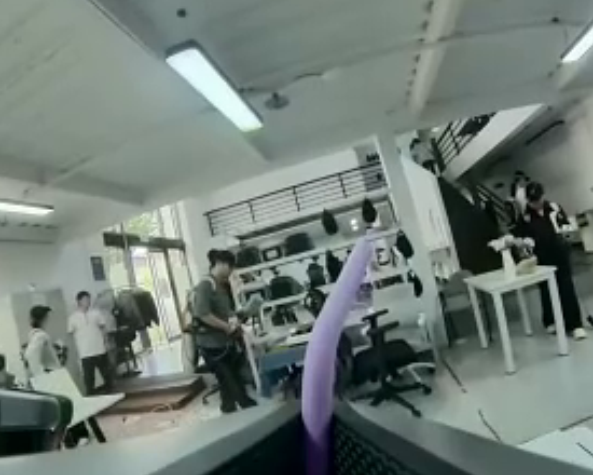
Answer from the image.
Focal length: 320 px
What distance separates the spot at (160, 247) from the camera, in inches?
Depth: 193.1 in.
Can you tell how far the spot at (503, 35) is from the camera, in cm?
It's about 226.7 cm away.
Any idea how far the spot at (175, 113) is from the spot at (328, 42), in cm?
Around 146.2 cm.
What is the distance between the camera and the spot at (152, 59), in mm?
That's 2048 mm.
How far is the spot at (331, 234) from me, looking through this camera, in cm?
Roughly 339.8 cm.
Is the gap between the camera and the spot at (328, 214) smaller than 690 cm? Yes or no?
Yes.
